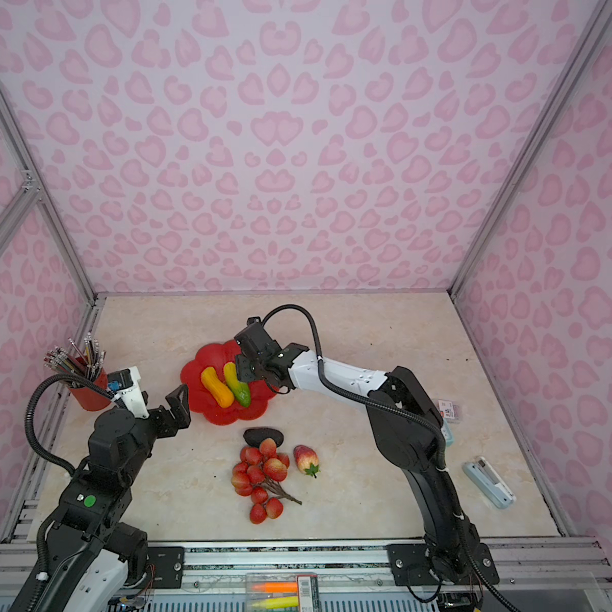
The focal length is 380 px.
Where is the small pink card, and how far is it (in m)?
(447, 410), 0.940 m
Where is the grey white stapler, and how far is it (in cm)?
(480, 470), 84.8 cm
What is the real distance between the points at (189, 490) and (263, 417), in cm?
23.2
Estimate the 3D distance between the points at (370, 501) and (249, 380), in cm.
37.2
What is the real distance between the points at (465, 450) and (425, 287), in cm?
56.4
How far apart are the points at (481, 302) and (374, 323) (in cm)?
32.6
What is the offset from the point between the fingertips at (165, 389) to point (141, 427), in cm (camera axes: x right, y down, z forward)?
-1.3, 4.4, -11.7
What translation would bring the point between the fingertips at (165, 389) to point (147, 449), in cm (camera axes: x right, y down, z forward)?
0.0, 7.6, -12.9
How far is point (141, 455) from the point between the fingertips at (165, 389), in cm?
16.8
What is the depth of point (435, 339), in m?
1.119
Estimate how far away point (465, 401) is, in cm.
98.8
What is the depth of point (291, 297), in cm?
123.0
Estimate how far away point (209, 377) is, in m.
0.986
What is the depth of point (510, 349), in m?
1.023
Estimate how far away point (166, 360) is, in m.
1.075
